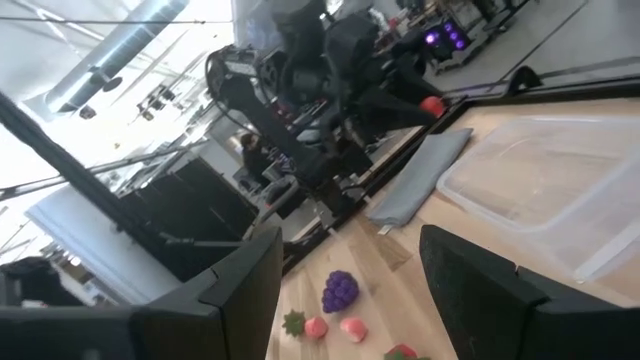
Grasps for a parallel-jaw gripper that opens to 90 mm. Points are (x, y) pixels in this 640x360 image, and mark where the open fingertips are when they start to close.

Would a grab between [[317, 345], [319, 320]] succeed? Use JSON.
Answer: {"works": true}

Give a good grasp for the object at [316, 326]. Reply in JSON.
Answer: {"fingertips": [[313, 353], [321, 313]]}

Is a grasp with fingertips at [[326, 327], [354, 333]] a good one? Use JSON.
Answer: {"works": false, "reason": "finger_hits_object"}

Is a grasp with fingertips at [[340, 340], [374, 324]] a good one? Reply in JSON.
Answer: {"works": true}

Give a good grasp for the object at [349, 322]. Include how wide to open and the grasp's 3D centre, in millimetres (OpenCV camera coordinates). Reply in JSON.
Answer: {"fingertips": [[346, 346], [369, 317]], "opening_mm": 45, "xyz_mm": [46, 191, 413]}

